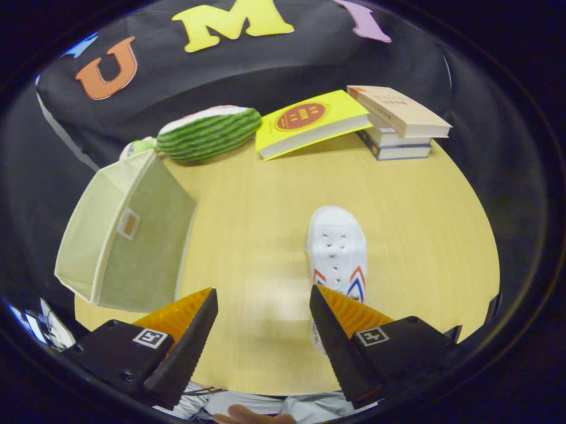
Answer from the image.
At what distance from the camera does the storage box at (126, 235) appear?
about 19.3 centimetres

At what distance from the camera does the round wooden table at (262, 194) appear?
about 37.6 centimetres

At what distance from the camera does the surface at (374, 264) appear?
about 27.1 centimetres

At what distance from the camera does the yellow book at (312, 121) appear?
about 36.7 centimetres

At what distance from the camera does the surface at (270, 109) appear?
about 58.2 centimetres

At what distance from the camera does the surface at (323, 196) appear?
about 36.1 centimetres

